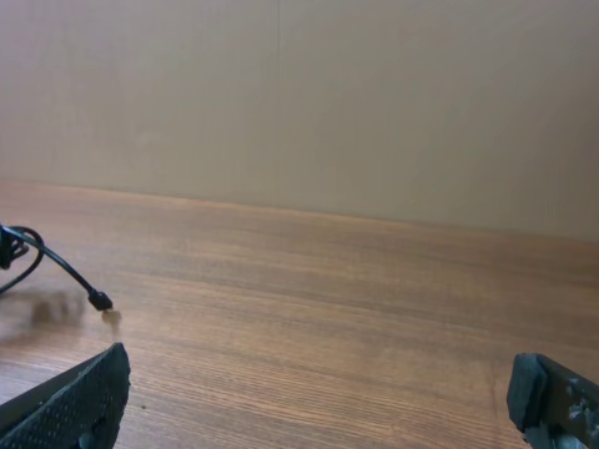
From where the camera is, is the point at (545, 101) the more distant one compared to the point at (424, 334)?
Yes.

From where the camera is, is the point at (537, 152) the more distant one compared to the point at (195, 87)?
No.

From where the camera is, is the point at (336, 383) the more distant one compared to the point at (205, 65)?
No.

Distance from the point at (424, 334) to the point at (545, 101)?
35.9 cm.

